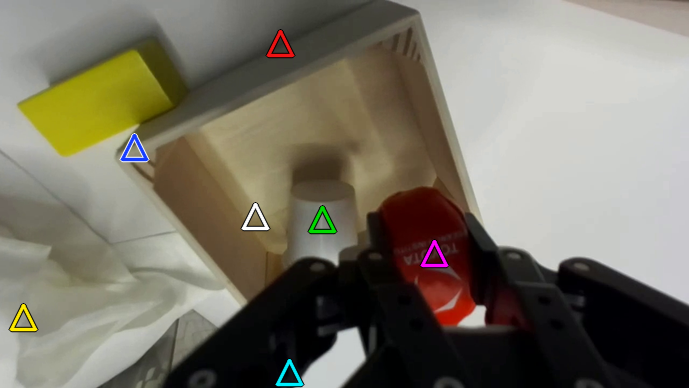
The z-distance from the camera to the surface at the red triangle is 7.7 inches.
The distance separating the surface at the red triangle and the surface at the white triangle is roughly 3.9 inches.
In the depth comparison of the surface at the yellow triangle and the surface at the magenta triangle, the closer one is the surface at the magenta triangle.
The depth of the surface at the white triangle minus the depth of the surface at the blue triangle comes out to 3.5 inches.
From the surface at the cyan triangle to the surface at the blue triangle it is 4.1 inches.
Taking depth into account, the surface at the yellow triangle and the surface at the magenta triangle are 6.8 inches apart.
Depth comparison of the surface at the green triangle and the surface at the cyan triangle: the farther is the surface at the green triangle.
